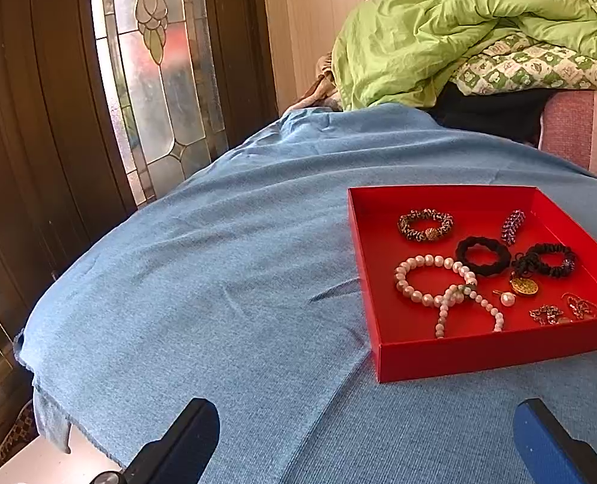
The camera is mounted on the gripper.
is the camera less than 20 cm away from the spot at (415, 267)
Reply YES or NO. NO.
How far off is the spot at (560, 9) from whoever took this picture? 49.9 cm.
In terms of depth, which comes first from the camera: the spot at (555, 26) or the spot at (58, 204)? The spot at (555, 26).
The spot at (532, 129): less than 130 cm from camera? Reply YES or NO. YES.
